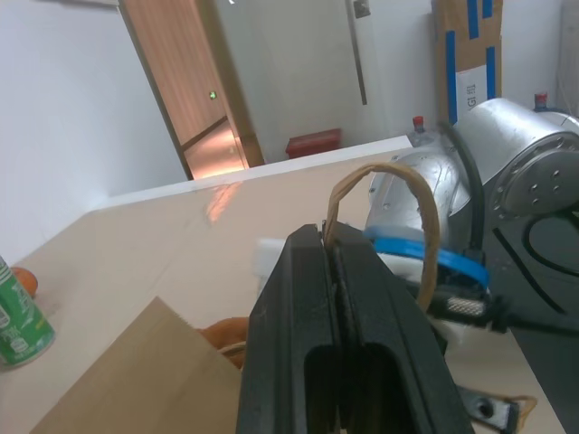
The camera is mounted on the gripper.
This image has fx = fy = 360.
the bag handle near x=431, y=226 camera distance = 3.4 in
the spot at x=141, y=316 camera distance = 6.8 in
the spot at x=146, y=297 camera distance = 17.5 in
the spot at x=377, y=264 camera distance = 2.9 in
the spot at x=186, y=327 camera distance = 6.7 in
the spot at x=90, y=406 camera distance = 5.7 in
